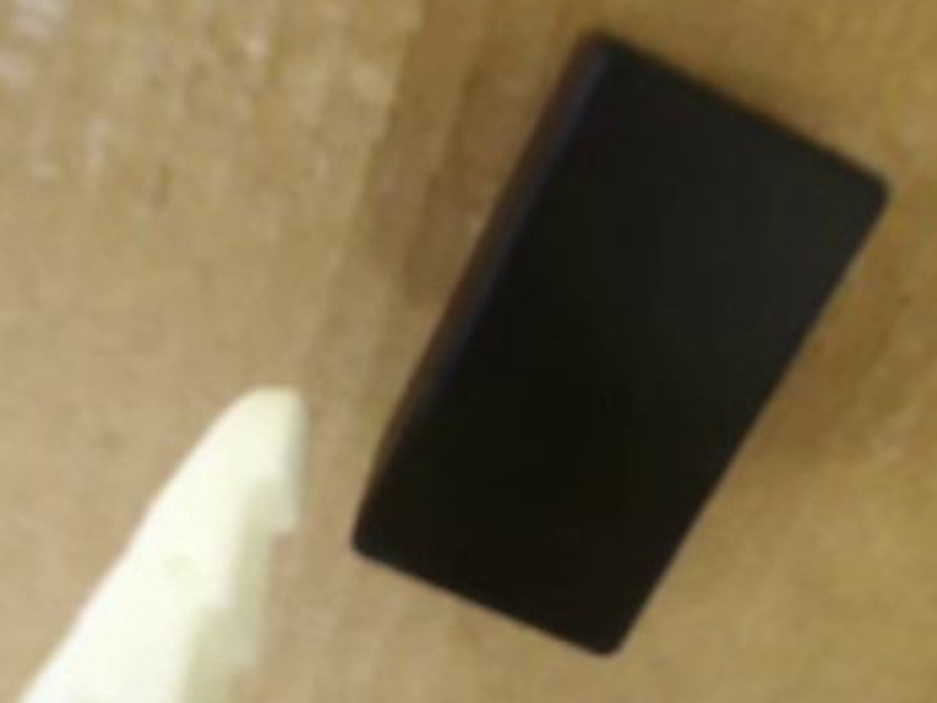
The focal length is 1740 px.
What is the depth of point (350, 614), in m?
0.14
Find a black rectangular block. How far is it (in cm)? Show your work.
Pixel: (665, 248)
Opposite edges: (480, 601), (742, 108)
Size in pixels = √((742 − 480)² + (601 − 108)²) = 558 px
Physical size ≈ 3.9 cm
Distance = focal length × physical size ÷ size in pixels = 1740 × 3.9 ÷ 558 = 12.2 cm
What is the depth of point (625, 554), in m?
0.12
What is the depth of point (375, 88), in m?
0.13
